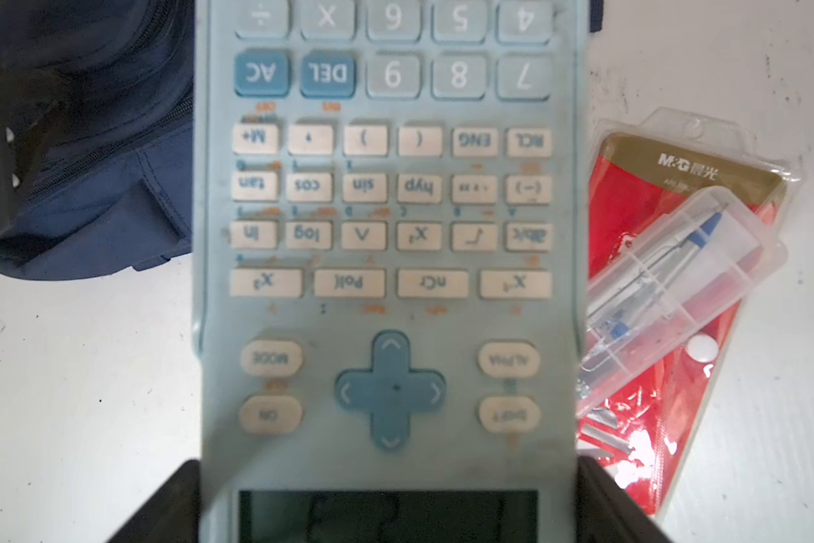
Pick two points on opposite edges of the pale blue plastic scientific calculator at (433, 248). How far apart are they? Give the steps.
True size ≈ 7.3 cm
Opposite edges: (195, 248), (584, 249)
Size in pixels = √((584 − 195)² + (249 − 248)²) = 389 px
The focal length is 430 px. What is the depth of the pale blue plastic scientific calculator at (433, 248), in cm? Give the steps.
Distance = focal length × true size / size in pixels = 430 × 7.3 / 389 = 8.1 cm
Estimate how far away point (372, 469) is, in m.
0.077
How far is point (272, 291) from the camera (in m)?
0.078
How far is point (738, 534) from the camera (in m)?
0.202
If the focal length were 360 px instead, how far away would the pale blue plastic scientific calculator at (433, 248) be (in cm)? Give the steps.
Distance = focal length × true size / size in pixels = 360 × 7.3 / 389 = 6.8 cm
